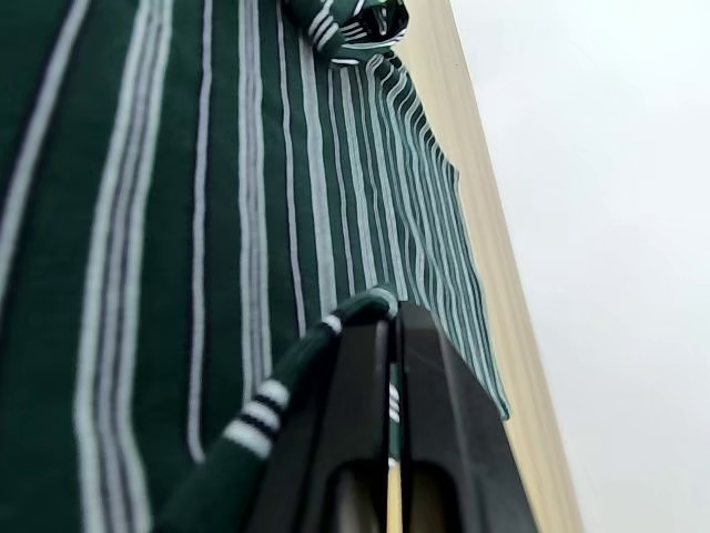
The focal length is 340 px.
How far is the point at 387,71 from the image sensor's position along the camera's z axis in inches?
10.40

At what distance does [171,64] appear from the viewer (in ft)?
0.393

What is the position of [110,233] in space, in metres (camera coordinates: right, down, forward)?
(-0.070, -0.014, 0.093)

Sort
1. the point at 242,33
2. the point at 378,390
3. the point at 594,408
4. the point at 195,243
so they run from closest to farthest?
1. the point at 378,390
2. the point at 195,243
3. the point at 242,33
4. the point at 594,408

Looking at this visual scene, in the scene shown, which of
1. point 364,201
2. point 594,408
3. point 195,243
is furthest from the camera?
point 594,408

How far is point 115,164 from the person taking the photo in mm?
98

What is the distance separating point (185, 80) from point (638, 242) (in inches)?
25.90

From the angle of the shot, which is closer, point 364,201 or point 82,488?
point 82,488

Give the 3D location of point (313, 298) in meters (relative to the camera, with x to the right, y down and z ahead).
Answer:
(-0.022, 0.006, 0.151)

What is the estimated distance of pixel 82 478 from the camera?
7.5 cm

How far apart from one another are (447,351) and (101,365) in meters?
0.084

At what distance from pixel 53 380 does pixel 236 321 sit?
4.9 centimetres

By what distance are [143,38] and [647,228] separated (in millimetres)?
676

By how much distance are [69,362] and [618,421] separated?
689 mm

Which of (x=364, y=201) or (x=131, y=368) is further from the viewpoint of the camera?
(x=364, y=201)

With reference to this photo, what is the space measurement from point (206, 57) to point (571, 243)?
0.622 metres

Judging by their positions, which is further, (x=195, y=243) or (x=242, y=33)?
(x=242, y=33)

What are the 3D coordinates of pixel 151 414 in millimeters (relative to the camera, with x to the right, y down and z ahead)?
(-56, 35, 90)

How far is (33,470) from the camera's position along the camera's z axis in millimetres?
69

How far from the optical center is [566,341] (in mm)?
577

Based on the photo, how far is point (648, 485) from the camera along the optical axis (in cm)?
50.8

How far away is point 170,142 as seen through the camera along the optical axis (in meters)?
0.113

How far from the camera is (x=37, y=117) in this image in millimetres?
84
